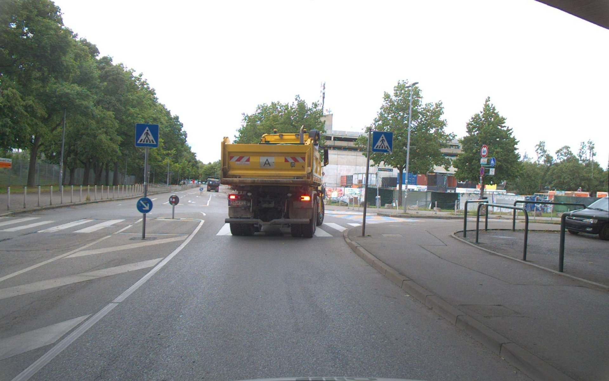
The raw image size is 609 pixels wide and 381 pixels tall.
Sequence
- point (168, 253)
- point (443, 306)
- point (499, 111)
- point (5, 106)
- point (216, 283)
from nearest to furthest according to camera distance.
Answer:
point (443, 306) → point (216, 283) → point (168, 253) → point (5, 106) → point (499, 111)

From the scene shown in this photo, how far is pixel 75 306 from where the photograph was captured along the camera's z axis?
6159 millimetres

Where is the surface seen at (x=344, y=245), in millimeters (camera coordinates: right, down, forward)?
(885, 1391, 12932)

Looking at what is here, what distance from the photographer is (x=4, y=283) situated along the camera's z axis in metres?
7.33

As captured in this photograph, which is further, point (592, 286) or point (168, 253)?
point (168, 253)

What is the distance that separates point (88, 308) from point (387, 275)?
4.63 metres

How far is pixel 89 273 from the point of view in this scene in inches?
328

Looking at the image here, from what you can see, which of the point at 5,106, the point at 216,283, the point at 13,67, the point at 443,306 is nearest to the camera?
the point at 443,306

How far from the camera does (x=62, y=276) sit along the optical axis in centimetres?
797

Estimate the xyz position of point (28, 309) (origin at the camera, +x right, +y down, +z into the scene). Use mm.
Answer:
(-3262, 1353, 5948)

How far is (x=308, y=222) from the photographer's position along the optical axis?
13909 mm

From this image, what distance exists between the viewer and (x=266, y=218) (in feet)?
49.4

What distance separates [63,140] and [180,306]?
48.4 m

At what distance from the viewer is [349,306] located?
21.3 feet

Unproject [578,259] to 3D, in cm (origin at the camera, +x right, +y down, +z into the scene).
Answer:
(588, 150, 1121)

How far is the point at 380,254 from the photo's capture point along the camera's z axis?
33.9 ft

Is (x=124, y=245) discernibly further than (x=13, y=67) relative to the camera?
No

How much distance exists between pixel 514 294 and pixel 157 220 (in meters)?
16.0

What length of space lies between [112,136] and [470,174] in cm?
3506

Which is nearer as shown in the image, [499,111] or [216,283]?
[216,283]

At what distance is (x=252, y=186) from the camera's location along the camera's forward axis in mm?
14507

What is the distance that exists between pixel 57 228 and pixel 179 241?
5.29 meters

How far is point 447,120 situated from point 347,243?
36.8 meters
